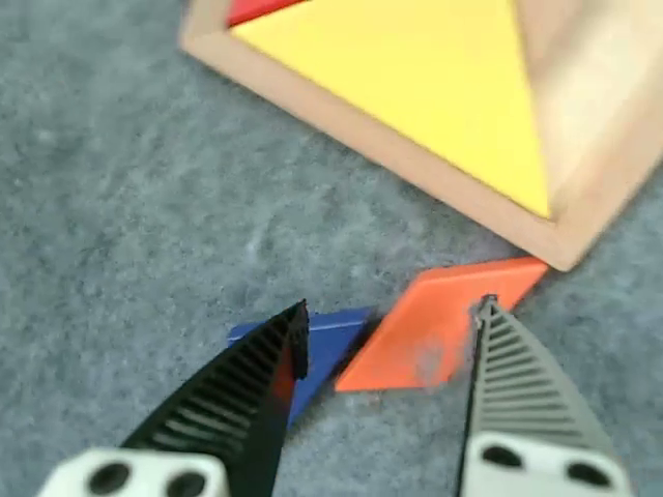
A string stretched from pixel <364, 393> to pixel <399, 78> would measure 10.1 centimeters.
A string stretched from pixel <242, 34> to pixel <575, 407> would measure 11.3 centimeters.
A string stretched from pixel <181, 375> to pixel <460, 59> would measure 13.5 centimeters.
